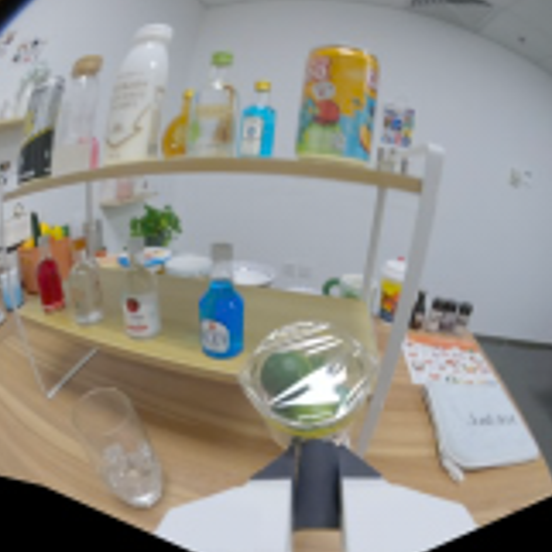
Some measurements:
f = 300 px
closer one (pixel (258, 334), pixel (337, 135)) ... pixel (337, 135)
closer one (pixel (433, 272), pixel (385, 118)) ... pixel (385, 118)
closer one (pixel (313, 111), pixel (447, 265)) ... pixel (313, 111)
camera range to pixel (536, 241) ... 166 centimeters
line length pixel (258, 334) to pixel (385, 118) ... 191 centimeters
